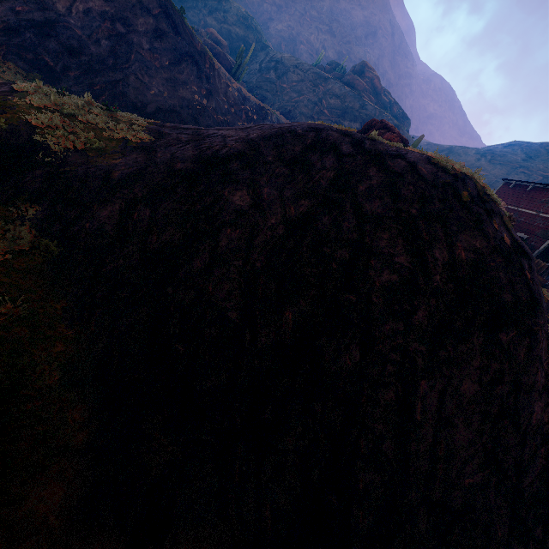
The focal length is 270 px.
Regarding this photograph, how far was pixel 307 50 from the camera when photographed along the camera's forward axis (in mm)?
67125

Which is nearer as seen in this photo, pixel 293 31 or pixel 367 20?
pixel 293 31

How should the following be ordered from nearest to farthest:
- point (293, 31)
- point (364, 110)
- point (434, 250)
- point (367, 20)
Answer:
point (434, 250) < point (364, 110) < point (293, 31) < point (367, 20)

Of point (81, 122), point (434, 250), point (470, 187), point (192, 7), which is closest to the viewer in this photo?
point (434, 250)

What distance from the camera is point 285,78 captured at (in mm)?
47781

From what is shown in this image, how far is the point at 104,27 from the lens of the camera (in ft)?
63.8

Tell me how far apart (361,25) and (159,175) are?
3899 inches

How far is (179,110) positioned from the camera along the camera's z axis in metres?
22.6

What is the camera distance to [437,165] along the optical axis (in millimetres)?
8961

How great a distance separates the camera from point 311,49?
2653 inches

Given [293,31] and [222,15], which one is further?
[293,31]

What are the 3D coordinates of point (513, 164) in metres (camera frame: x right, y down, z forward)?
(45.20, -20.86, 51.94)

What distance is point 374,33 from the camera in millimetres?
78125

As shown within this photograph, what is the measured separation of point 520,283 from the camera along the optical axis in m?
6.55

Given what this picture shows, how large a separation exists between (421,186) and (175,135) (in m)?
9.96

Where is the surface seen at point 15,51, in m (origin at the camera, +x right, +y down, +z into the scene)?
(-15.83, -13.62, 16.80)

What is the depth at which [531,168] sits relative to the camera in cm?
5012

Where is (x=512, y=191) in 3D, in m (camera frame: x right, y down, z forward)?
(19.58, -6.81, 22.58)

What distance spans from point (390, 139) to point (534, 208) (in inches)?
557

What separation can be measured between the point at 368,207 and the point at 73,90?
21.6 meters

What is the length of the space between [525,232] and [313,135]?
18.8 meters

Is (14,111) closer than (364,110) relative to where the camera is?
Yes

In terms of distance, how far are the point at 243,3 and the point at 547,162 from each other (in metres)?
75.1
